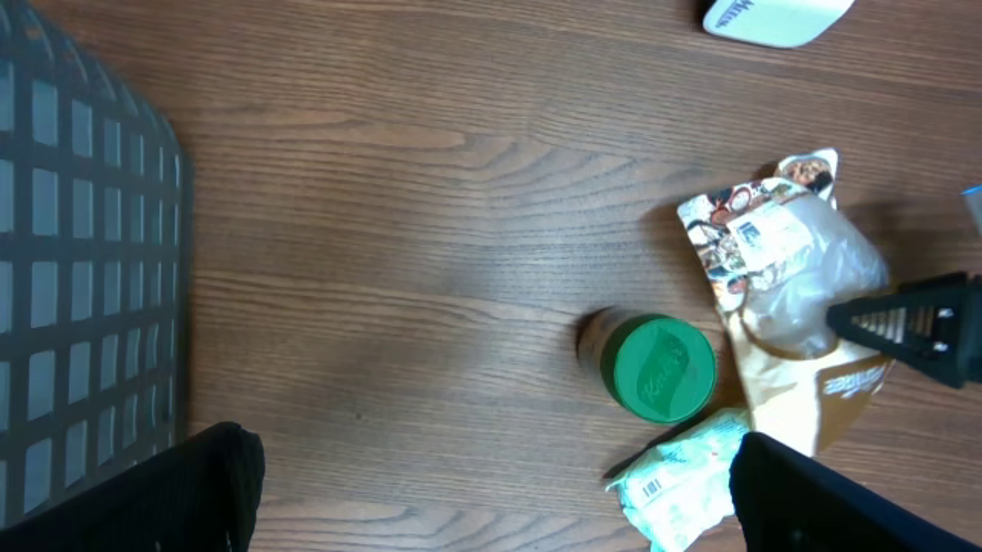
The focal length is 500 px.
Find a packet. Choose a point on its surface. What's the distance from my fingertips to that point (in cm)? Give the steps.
Where the fingertips would meet: pixel (488, 453), depth ≈ 9.5 cm
Packet: pixel (789, 259), depth ≈ 34.5 cm
Ahead = object depth - fingertip depth = 34.5 - 9.5 = 25.0 cm
Right of the fingertips ≈ 20.7 cm
Down from the fingertips ≈ -4.6 cm
Distance = sqrt(ahead^2 + right^2 + down^2) = sqrt(25.0^2 + 20.7^2 + (-4.6)^2) = 32.8 cm
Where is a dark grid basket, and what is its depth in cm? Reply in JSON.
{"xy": [94, 160], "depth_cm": 22.0}
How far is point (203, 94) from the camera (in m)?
0.354
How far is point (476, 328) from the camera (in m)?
0.376
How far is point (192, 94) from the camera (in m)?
0.353
